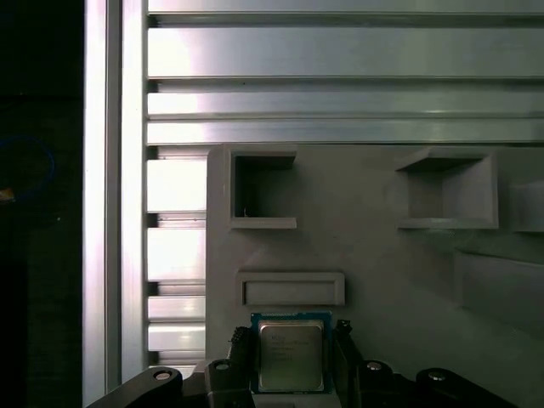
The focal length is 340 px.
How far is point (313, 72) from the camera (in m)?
0.202
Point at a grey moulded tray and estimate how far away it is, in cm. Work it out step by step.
Pixel: (450, 182)
Edge pixels: (405, 189), (496, 187)
Span in the image = √((496 − 405)² + (189 − 187)²) = 91 px
Physical span ≈ 4.7 cm
Depth = focal length × physical span / span in the image = 340 × 4.7 / 91 = 17.6 cm
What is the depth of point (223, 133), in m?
0.201
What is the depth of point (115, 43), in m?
0.202
